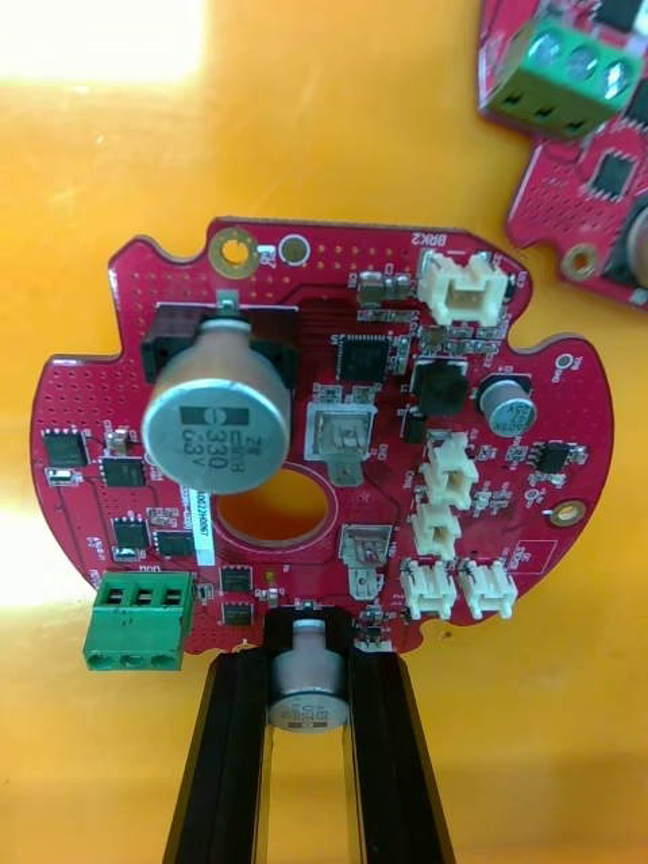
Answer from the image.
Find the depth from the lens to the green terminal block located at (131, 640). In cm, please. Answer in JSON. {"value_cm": 9.6}
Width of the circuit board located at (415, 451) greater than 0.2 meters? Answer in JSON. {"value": false}
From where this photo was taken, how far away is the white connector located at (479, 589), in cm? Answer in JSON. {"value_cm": 10.8}
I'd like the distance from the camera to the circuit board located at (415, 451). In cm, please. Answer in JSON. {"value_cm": 9.8}
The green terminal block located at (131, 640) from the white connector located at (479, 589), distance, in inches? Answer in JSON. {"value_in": 2.7}
